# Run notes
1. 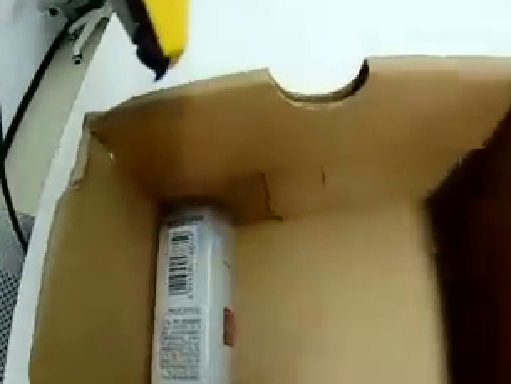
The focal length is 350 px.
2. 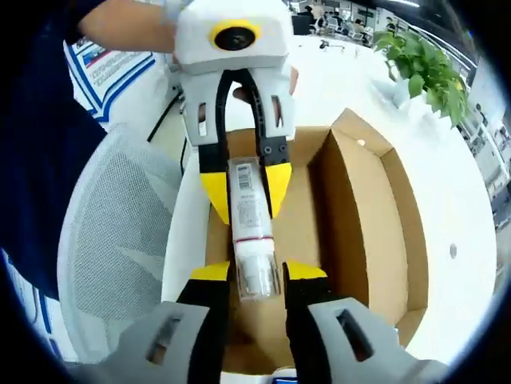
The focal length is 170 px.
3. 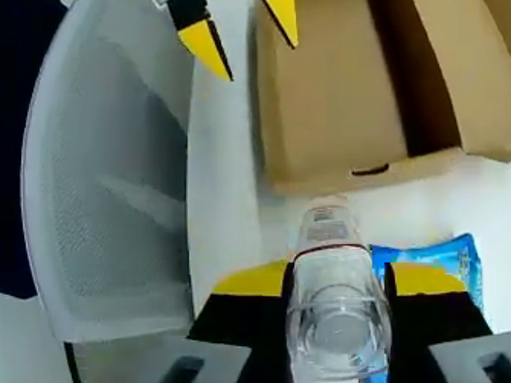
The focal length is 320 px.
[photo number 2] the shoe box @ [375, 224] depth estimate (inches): 6
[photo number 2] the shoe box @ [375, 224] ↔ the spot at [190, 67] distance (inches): 9
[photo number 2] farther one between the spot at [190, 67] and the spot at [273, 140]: spot at [273, 140]
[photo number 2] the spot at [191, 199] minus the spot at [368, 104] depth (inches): -4
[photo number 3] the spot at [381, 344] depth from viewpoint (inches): 3
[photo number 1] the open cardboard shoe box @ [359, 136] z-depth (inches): 5
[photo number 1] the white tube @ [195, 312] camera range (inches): 5
